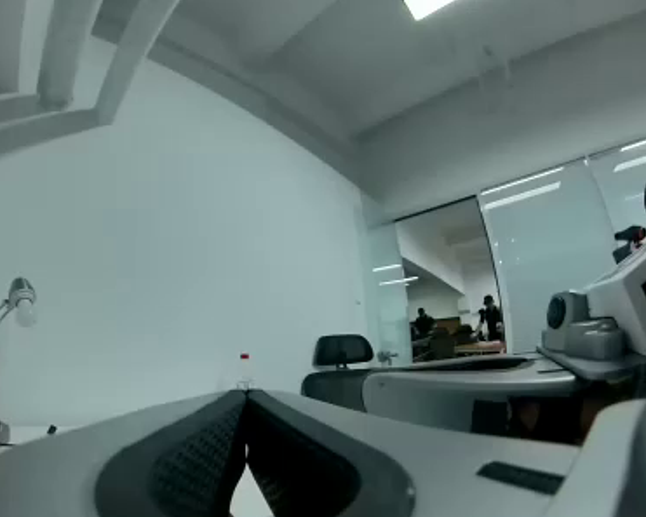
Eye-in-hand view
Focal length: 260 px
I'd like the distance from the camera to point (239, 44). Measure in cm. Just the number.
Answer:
173.0
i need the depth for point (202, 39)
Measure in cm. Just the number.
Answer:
146.5
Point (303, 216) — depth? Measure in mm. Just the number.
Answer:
1655
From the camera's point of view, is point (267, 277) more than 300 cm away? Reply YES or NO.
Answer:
NO
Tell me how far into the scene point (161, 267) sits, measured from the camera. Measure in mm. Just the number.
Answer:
827
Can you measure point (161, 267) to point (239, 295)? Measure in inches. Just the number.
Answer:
14.9
